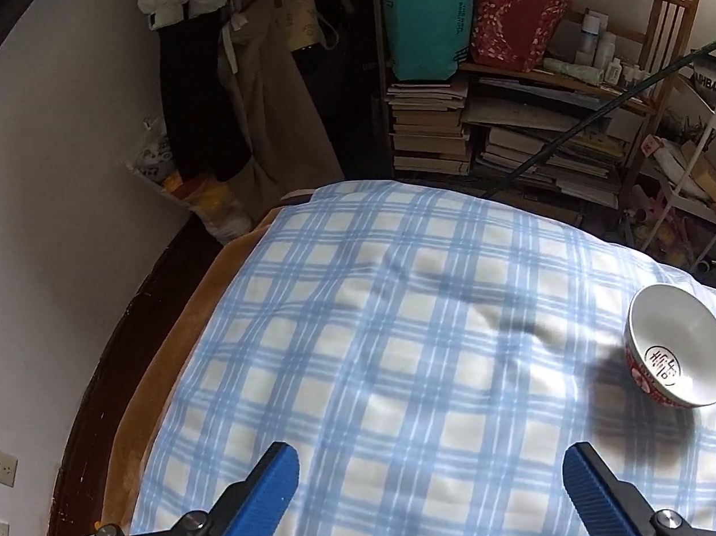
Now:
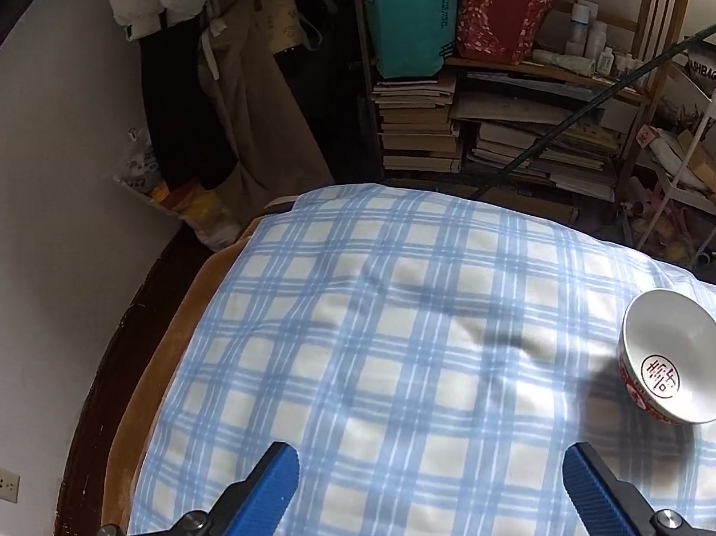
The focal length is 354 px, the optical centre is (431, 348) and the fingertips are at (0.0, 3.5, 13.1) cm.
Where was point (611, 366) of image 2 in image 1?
[617, 354]
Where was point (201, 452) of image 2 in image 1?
[219, 428]
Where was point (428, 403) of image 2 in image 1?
[447, 382]
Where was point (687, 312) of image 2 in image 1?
[688, 307]
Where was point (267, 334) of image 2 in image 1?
[289, 314]
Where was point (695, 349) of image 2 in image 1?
[695, 342]
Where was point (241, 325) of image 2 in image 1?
[262, 306]
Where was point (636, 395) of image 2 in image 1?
[641, 379]
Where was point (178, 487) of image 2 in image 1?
[192, 462]
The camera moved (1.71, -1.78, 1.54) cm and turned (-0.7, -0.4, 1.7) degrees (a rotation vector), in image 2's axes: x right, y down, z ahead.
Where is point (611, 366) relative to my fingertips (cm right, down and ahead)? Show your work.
Same point in image 1: (617, 354)
Lens distortion: too large to triangulate
Estimated depth ≈ 26.1 cm
Right of the camera ≈ 14.6 cm
Down from the camera ≈ 1.4 cm
Offset = (right, down, depth) − fingertips = (14.6, 1.4, 26.1) − (0.0, 3.5, 13.1) = (14.6, -2.1, 13.0) cm
Would the fingertips close on that exact spot? no
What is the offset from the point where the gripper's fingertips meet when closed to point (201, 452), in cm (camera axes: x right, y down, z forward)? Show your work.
Same point in image 1: (219, 428)
Lens distortion: too large to triangulate
Estimated depth ≈ 24.1 cm
Right of the camera ≈ -19.3 cm
Down from the camera ≈ 8.7 cm
Offset = (right, down, depth) − fingertips = (-19.3, 8.7, 24.1) − (0.0, 3.5, 13.1) = (-19.3, 5.2, 11.0) cm
Would the fingertips close on that exact spot? no
